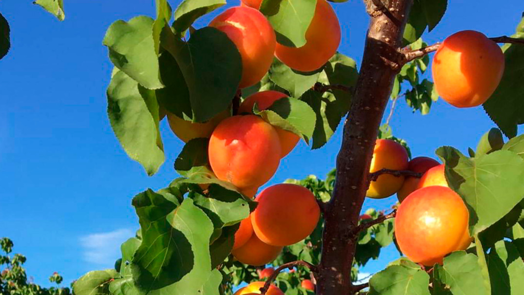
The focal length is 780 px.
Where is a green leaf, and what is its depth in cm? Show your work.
Location: (135, 120)
Opposite edges: (117, 72), (154, 173)
Size in pixels = √((154 - 117)² + (173 - 72)²) = 108 px
Real size ≈ 6.5 cm
Depth = focal length × real size / size in pixels = 780 × 6.5 / 108 = 46.9 cm
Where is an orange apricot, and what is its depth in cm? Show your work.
Location: (431, 224)
Opposite edges: (411, 259), (452, 190)
Size in pixels = √((452 - 411)² + (259 - 190)²) = 80 px
Real size ≈ 5.1 cm
Depth = focal length × real size / size in pixels = 780 × 5.1 / 80 = 49.7 cm
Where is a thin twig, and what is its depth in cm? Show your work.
Location: (284, 267)
Opposite edges: (260, 289), (309, 262)
Size in pixels = √((309 - 260)² + (289 - 262)²) = 56 px
Real size ≈ 4.3 cm
Depth = focal length × real size / size in pixels = 780 × 4.3 / 56 = 59.9 cm
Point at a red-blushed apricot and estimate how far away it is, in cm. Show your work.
Location: (249, 40)
Opposite edges: (235, 7), (262, 75)
Size in pixels = √((262 - 235)² + (75 - 7)²) = 73 px
Real size ≈ 4.5 cm
Depth = focal length × real size / size in pixels = 780 × 4.5 / 73 = 48.1 cm
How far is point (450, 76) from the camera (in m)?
0.541
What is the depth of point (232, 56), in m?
0.455
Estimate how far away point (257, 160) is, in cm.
46.2
